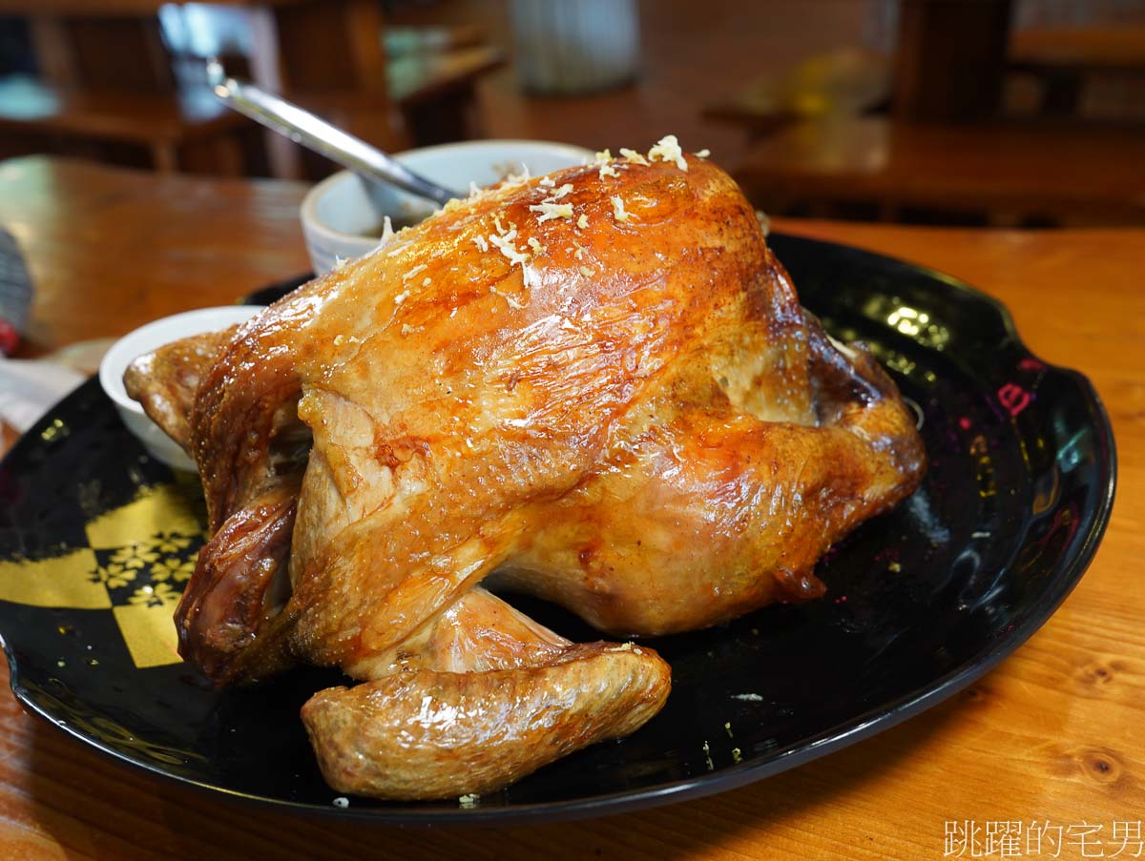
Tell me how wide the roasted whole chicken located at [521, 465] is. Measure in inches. 8.1 in.
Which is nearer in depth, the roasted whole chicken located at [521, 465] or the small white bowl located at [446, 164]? The roasted whole chicken.
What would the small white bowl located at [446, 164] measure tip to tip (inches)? 4.6 in.
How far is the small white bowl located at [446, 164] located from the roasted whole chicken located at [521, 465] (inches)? 9.2 in.
